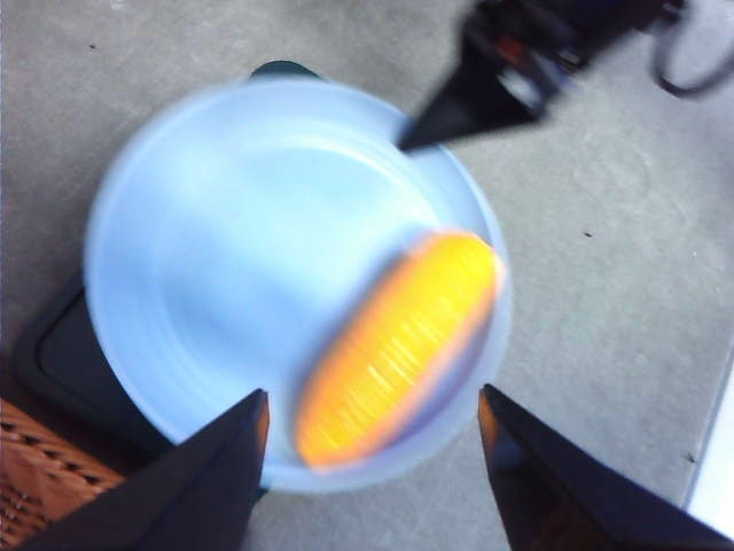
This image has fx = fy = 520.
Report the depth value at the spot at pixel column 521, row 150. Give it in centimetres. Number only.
39.9
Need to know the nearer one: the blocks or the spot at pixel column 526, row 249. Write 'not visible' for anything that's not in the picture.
not visible
